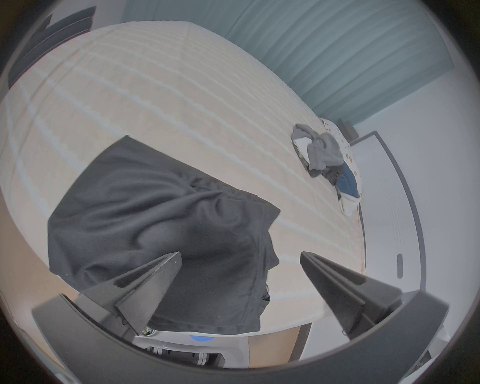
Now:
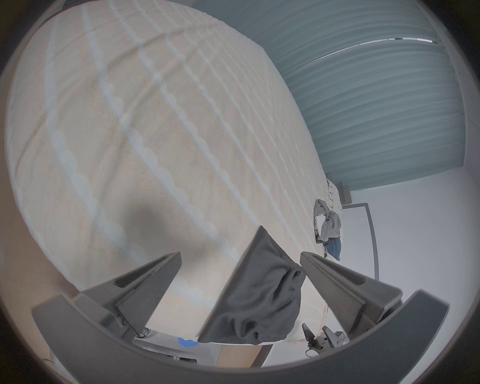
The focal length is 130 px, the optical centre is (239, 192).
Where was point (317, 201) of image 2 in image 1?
[295, 126]
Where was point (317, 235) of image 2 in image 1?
[307, 164]
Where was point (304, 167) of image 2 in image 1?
[256, 93]
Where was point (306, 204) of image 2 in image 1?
[265, 125]
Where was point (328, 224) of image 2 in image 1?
[316, 144]
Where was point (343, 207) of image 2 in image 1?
[351, 143]
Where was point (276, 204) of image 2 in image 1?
[171, 114]
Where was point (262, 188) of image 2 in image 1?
[139, 103]
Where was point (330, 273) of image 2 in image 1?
on the gripper
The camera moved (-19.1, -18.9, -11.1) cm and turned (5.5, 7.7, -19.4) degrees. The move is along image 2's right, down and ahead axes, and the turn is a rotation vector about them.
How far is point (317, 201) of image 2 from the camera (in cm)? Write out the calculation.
Match in image 1: (295, 126)
Lens distortion: too large to triangulate
Depth by eye ≈ 64.0 cm
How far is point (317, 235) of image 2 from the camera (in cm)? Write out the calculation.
Match in image 1: (307, 164)
Lens distortion: too large to triangulate
Depth by eye ≈ 56.3 cm
